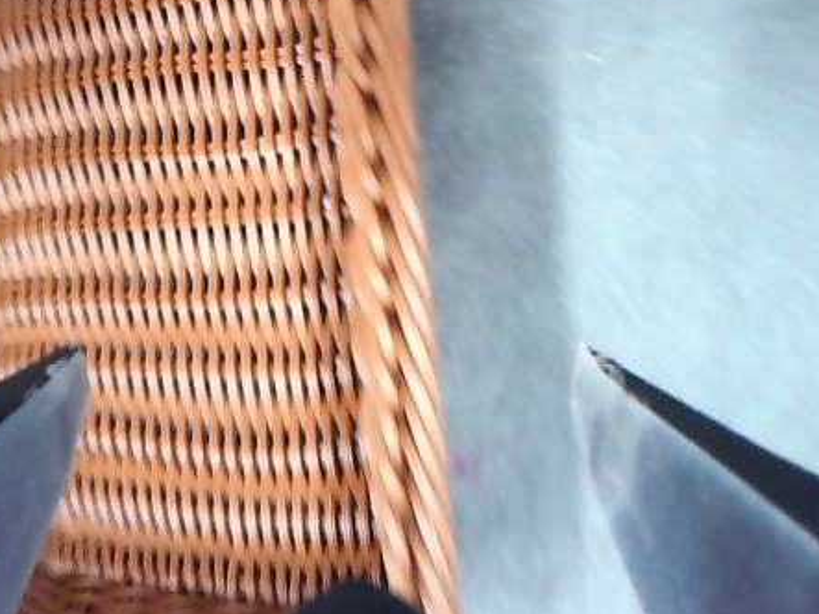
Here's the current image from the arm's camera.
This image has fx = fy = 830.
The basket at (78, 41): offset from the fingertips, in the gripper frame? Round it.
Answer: Go 8 centimetres left, 3 centimetres up and 13 centimetres forward.
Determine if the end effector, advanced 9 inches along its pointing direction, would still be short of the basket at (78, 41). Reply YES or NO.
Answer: NO
